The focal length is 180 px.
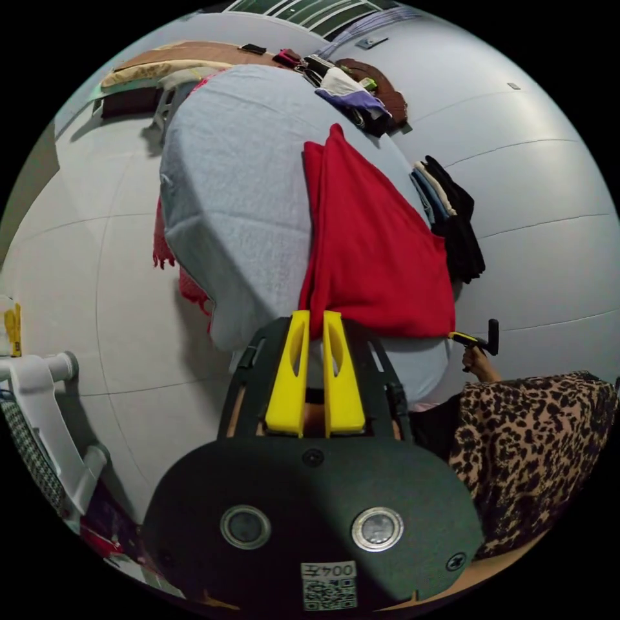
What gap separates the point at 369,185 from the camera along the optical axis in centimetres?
30.1

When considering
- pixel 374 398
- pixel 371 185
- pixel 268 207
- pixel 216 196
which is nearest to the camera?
pixel 374 398

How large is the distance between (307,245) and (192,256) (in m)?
0.135

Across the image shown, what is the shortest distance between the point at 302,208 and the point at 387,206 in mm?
247

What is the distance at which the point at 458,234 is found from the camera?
0.647 m

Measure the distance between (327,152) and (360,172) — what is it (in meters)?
0.092

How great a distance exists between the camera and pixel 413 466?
0.133 ft

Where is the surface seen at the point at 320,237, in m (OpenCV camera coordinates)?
(0.008, -0.093, 0.203)

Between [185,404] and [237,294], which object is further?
[185,404]

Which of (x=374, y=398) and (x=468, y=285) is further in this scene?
(x=468, y=285)

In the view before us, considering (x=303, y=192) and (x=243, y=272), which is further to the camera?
(x=303, y=192)

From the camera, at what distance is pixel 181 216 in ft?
0.477

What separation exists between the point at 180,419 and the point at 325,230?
2.935 feet

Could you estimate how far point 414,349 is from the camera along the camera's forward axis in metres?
0.366

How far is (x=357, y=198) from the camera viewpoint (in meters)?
0.279

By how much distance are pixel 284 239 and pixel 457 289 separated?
4.115ft

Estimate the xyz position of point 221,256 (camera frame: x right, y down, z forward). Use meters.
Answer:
(-0.087, -0.057, 0.153)

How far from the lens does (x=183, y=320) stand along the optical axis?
0.680 metres

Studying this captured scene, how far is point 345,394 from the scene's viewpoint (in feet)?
0.235

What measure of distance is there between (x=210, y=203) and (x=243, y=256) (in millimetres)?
67

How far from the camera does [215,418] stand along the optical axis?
0.686 metres

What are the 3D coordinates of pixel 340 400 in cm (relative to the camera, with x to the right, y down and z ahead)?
(1.1, 3.4, 6.9)

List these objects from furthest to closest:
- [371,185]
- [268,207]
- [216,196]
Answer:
[371,185]
[268,207]
[216,196]
